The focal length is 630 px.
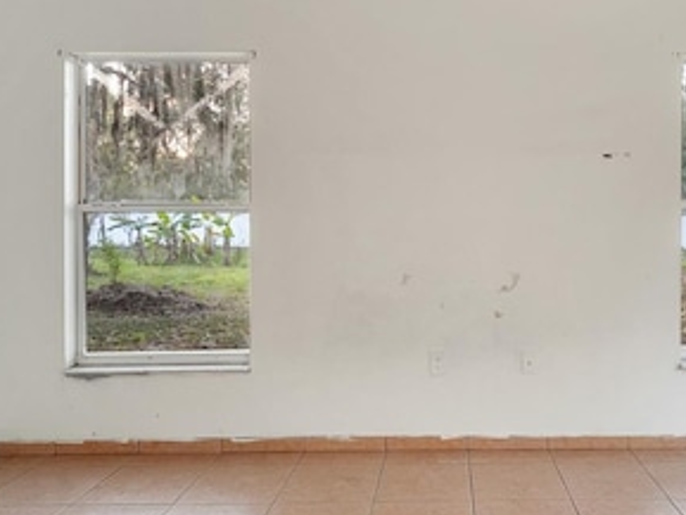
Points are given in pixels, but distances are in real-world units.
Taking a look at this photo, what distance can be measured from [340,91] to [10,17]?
168 cm

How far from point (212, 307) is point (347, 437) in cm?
100

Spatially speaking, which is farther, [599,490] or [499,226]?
[499,226]

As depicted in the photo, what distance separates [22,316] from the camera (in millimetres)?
3548

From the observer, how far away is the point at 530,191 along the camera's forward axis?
10.1 feet

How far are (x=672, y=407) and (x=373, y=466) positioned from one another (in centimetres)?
155

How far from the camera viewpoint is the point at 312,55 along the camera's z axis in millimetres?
3258

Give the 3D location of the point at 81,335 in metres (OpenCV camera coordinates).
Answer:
(-1.29, 0.40, 3.61)

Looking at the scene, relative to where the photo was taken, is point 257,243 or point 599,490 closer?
point 599,490

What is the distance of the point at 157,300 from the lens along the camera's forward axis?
11.8ft

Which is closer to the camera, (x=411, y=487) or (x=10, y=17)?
(x=411, y=487)

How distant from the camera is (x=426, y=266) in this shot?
3.20 meters

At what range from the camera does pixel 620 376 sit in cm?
304

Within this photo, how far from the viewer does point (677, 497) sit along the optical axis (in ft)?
8.08

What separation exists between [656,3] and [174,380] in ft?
10.3

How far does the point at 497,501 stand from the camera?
2.57 meters

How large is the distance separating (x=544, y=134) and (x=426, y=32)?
801 millimetres

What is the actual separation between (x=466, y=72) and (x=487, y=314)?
125 centimetres

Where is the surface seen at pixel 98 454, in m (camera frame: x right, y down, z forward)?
(-1.17, 0.98, 3.50)

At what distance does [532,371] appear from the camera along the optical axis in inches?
123

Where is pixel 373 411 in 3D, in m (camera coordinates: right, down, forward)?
(0.19, 0.78, 3.27)
